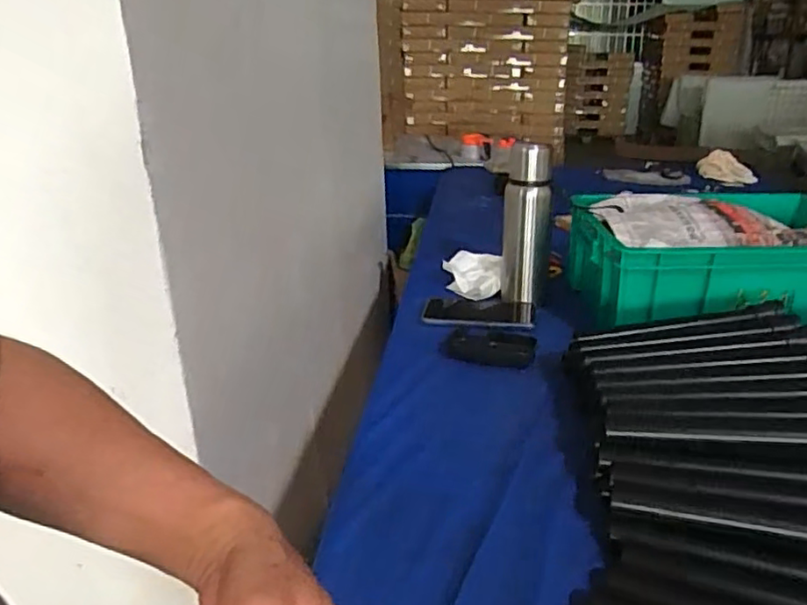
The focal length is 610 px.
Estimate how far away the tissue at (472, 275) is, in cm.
99.1
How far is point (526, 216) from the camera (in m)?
0.881
